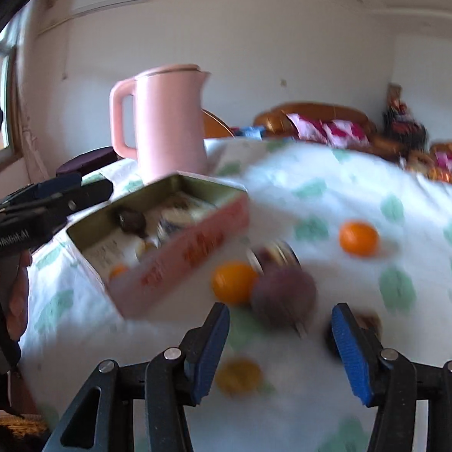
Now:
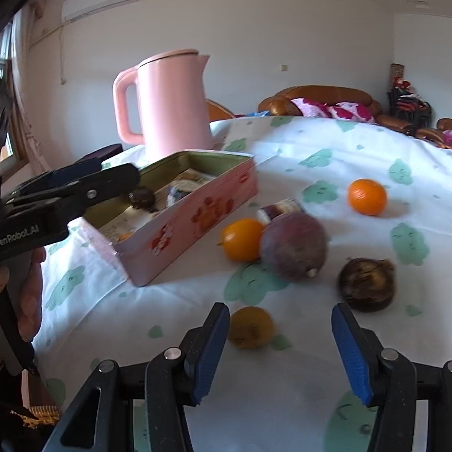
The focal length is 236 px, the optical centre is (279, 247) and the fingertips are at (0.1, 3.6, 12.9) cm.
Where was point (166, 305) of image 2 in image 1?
[157, 343]
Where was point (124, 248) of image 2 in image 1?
[114, 280]
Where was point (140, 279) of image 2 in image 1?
[128, 310]
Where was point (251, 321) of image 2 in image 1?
[240, 369]
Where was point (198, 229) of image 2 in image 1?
[189, 266]
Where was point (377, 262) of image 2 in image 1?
[363, 316]
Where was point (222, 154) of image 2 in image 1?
[215, 181]
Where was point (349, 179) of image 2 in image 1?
[341, 216]
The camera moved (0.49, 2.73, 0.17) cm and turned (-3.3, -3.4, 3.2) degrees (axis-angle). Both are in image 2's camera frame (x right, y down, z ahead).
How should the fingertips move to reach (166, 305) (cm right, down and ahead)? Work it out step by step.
Same point in image 1: (157, 343)
Lens distortion: too large to triangulate
Estimated depth ≈ 16.4 cm
Right of the camera ≈ -8.7 cm
Down from the camera ≈ 4.5 cm
Offset = (right, down, depth) − fingertips = (-8.7, 4.5, 16.4) − (0.1, 3.6, 12.9) = (-8.8, 0.9, 3.5) cm
Between the fingers? no
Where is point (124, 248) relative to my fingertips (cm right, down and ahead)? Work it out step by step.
Same point in image 1: (114, 280)
Lens distortion: too large to triangulate
Estimated depth ≈ 15.4 cm
Right of the camera ≈ -12.0 cm
Down from the camera ≈ 0.1 cm
Offset = (right, down, depth) − fingertips = (-12.0, 0.1, 15.4) − (0.1, 3.6, 12.9) = (-12.1, -3.5, 2.5) cm
Between the fingers? no
